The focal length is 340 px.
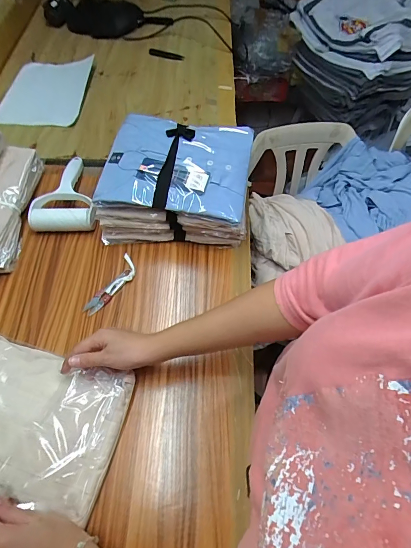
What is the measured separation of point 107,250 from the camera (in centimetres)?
62.9

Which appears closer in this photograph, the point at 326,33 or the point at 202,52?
the point at 202,52

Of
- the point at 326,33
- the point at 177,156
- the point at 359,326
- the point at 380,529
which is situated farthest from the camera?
the point at 326,33

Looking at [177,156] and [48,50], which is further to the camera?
[48,50]

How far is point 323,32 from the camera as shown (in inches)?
58.25

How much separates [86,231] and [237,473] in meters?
0.476

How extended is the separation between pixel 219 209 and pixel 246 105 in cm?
150.8

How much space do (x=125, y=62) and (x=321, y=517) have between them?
3.463 ft

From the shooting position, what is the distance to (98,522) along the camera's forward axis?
419mm

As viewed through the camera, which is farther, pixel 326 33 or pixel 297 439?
pixel 326 33

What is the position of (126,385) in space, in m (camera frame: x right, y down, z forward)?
(-0.110, 0.156, 0.476)

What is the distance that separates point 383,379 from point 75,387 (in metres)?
0.394

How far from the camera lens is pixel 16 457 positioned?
1.392 ft

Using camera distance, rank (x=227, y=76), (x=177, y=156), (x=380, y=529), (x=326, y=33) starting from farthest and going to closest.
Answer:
(x=326, y=33), (x=227, y=76), (x=177, y=156), (x=380, y=529)

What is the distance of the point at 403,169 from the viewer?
1.035m

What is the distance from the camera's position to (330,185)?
103.2 cm

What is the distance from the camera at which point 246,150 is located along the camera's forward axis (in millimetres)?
607

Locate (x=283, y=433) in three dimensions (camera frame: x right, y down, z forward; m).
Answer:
(0.060, 0.122, 0.262)

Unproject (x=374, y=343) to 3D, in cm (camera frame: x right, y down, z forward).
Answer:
(10.8, 4.4, 21.7)

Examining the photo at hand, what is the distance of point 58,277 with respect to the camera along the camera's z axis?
1.996 feet

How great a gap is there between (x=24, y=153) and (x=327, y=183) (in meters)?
0.829

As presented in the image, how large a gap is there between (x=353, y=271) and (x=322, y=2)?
167.0cm

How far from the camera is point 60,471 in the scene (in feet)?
1.393
